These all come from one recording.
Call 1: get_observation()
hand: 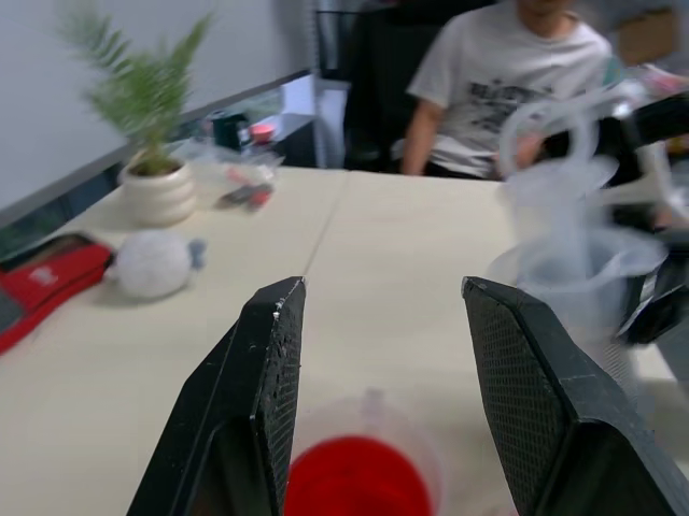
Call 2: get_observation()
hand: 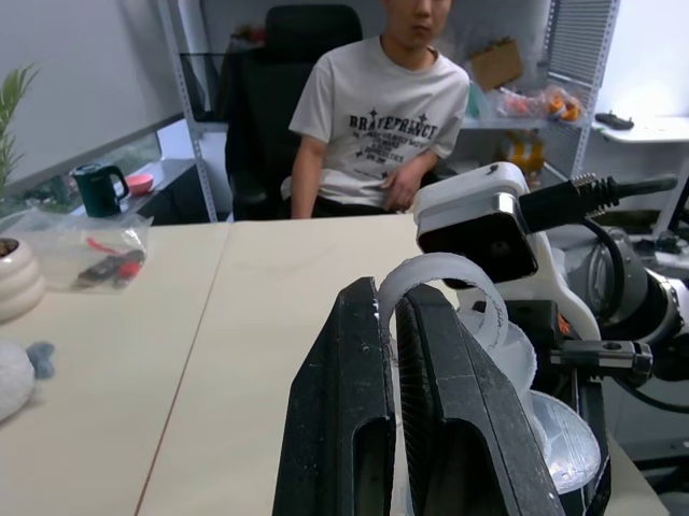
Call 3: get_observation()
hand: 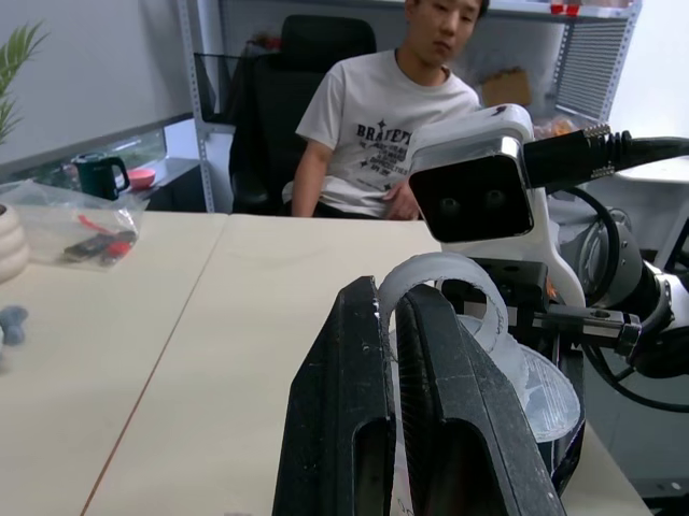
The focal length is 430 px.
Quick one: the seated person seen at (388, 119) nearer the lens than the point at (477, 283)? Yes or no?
no
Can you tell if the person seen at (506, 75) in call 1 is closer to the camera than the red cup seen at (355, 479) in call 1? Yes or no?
no
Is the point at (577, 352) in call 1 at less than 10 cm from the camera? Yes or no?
yes
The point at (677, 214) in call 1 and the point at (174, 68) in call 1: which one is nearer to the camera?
point at (677, 214) in call 1
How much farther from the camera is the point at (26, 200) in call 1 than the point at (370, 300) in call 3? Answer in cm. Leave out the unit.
62.7
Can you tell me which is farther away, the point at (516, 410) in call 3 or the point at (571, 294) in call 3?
point at (571, 294) in call 3
